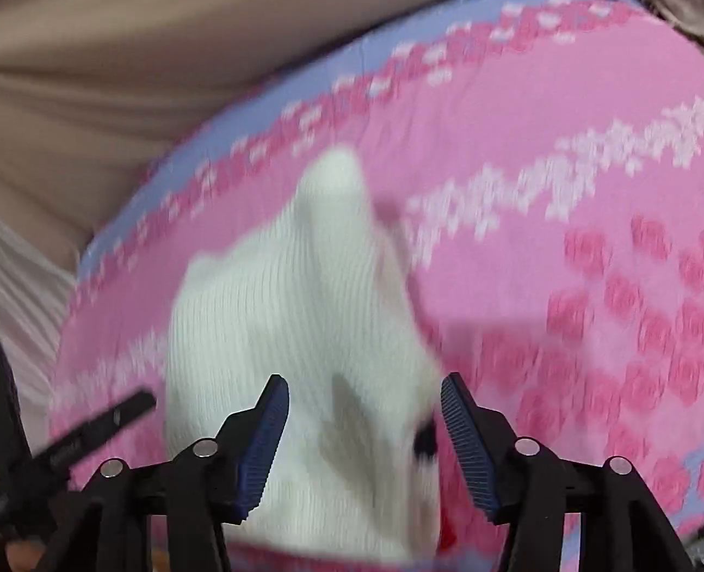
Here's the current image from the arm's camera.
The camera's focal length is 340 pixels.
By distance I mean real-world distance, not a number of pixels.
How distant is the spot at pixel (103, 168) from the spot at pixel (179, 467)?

37.2 inches

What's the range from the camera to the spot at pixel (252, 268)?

9.7 inches

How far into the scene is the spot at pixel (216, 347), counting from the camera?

9.4 inches

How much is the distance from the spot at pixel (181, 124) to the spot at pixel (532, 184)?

30.1 inches

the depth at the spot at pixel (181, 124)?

26.2 inches

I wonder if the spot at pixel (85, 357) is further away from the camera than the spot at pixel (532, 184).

yep

